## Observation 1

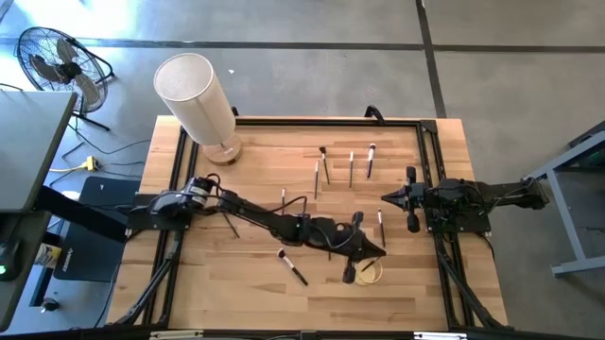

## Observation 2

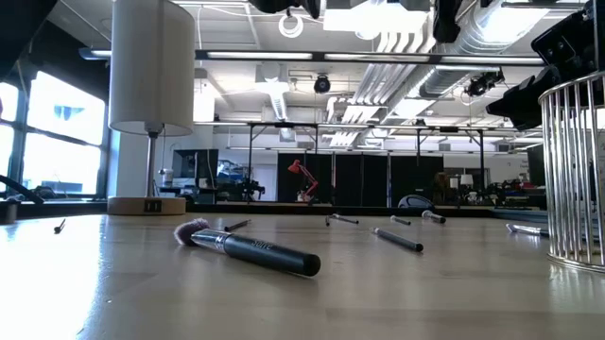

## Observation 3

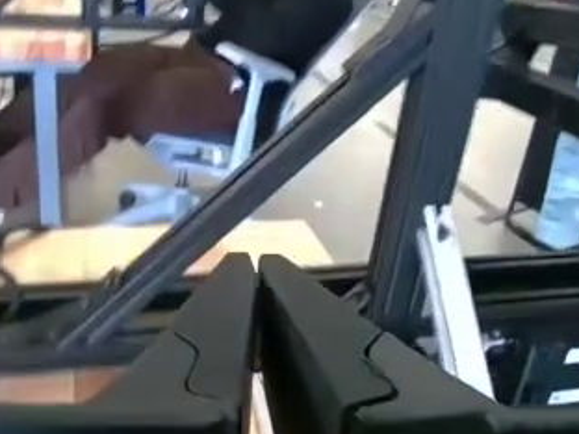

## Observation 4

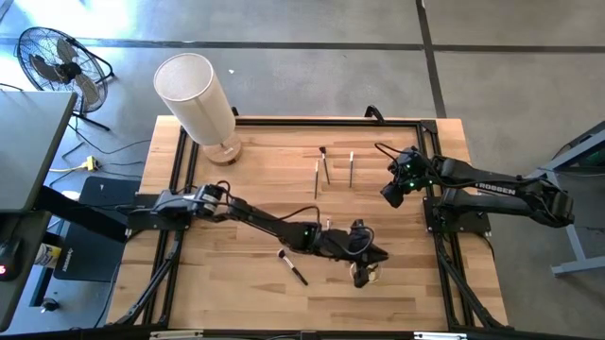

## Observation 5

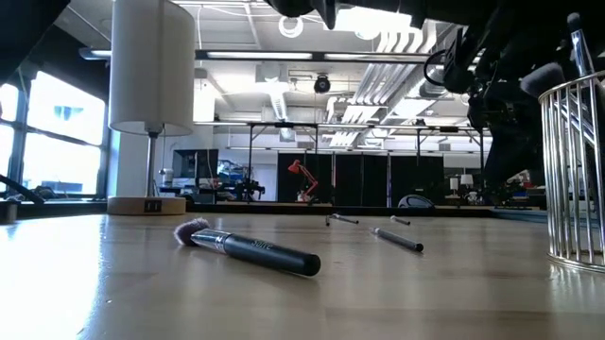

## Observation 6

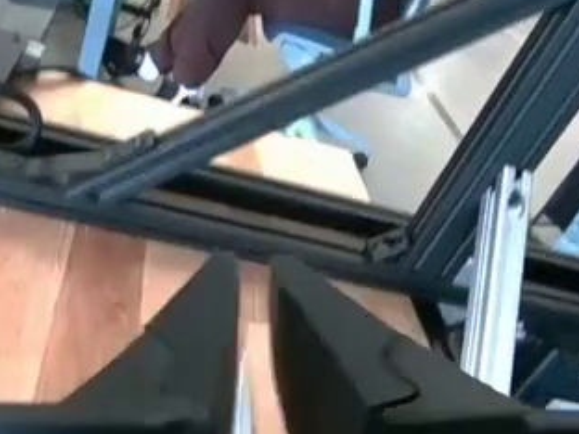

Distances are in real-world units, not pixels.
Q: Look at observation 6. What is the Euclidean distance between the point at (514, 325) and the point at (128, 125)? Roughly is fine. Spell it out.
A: One foot.
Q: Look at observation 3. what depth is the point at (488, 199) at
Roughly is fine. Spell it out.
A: Nine feet.
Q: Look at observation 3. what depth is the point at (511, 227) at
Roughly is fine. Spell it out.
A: Eight feet.
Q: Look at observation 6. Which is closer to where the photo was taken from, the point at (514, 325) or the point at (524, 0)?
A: The point at (524, 0).
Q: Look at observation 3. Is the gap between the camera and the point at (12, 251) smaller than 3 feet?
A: Yep.
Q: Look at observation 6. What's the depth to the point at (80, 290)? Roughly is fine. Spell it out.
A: One foot.
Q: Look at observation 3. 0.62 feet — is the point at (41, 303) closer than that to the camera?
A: Nope.
